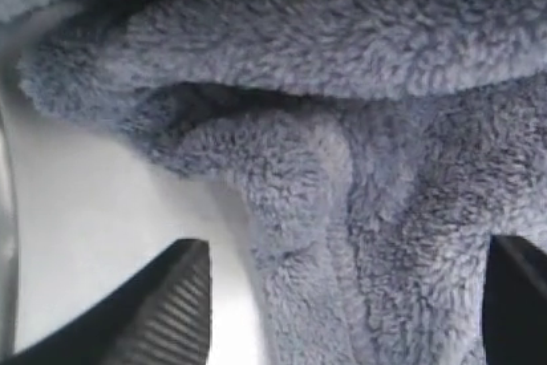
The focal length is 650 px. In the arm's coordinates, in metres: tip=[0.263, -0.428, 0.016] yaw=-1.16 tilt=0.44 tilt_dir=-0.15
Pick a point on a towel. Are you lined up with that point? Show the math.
Towel: pixel (373, 244)
Going straight down, the gripper lands at: (318, 276)
Offset right in the image ~ 0.013 m
Offset up in the image ~ 0.007 m
Image right, in the arm's axes = (cos(yaw), sin(yaw)) = (cos(-1.16), sin(-1.16)) = (0.399, -0.917)
Image up, in the arm's axes = (-sin(yaw), cos(yaw)) = (0.917, 0.399)
Move = offset right * image right + offset up * image up = 0.013 * (0.399, -0.917) + 0.007 * (0.917, 0.399) = (0.012, -0.009) m
New position = tip + move = (0.263, -0.428) + (0.012, -0.009) = (0.275, -0.437) m
Distance to move = sqrt(0.012**2 + (-0.009)**2) = 0.015 m
Lined up (within 0.02 m)? 0.015 < 0.02, so yes
